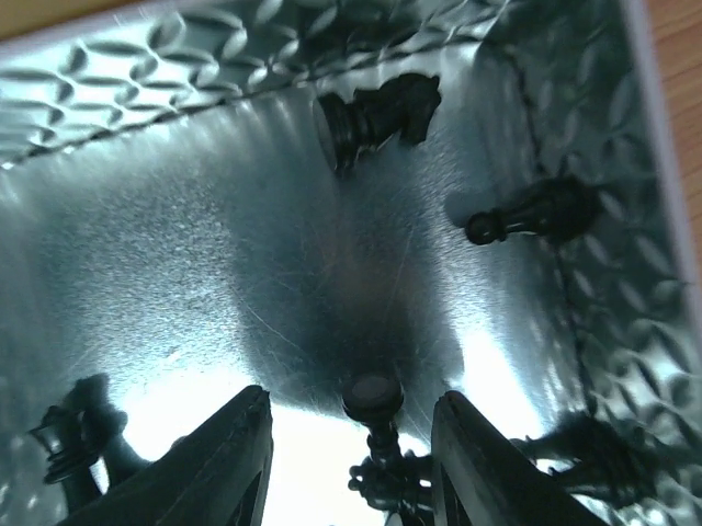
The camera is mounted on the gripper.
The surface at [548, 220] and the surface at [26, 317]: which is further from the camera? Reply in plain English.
Probably the surface at [26, 317].
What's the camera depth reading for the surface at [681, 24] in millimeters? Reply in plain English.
The depth is 108mm.
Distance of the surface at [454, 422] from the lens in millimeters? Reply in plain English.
That's 78mm.
